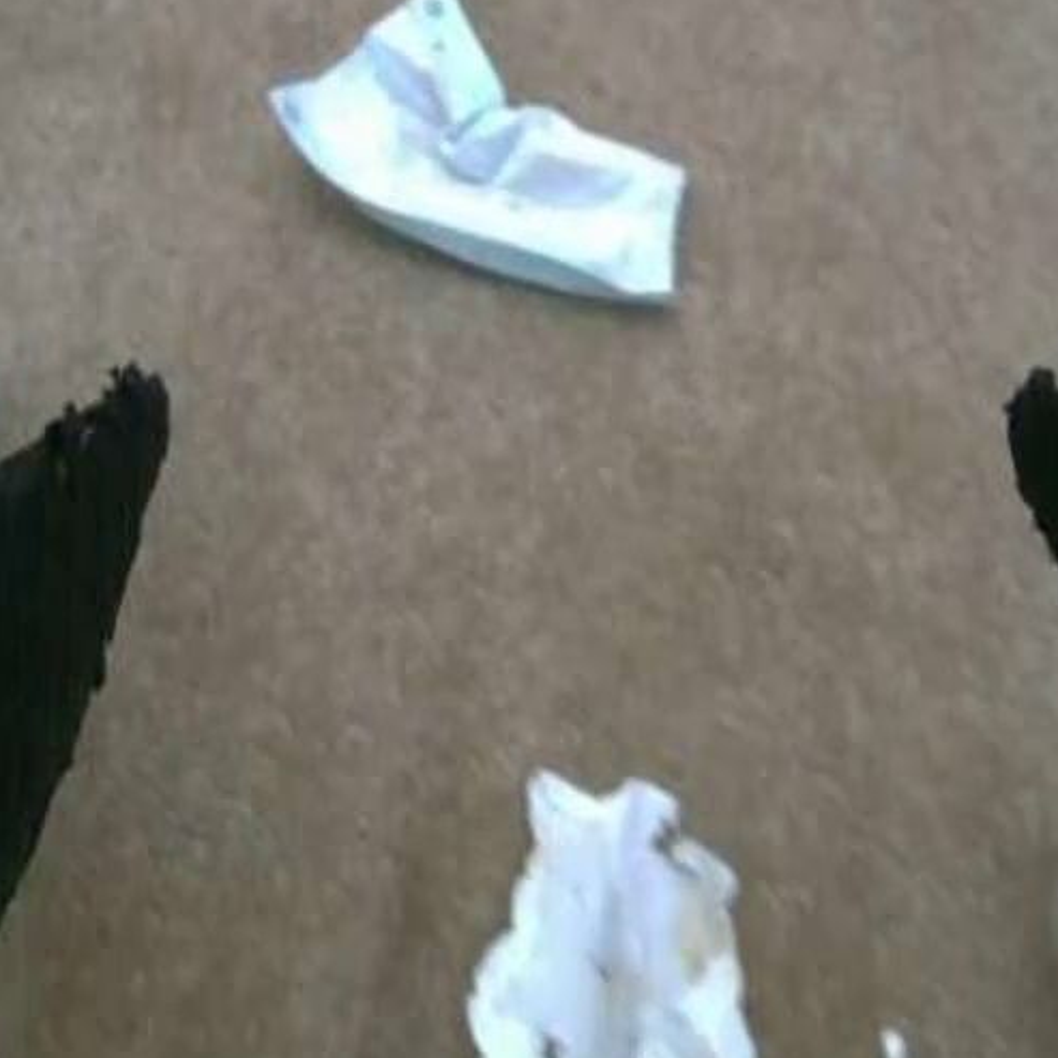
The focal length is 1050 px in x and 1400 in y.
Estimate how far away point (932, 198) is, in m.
0.434
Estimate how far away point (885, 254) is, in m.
0.417
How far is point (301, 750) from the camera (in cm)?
30.5
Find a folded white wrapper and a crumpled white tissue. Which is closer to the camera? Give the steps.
Folded white wrapper: at (488, 149), depth ≈ 38.9 cm
Crumpled white tissue: at (616, 956), depth ≈ 27.3 cm
Depths: 27.3 < 38.9
Closer to the camera: crumpled white tissue
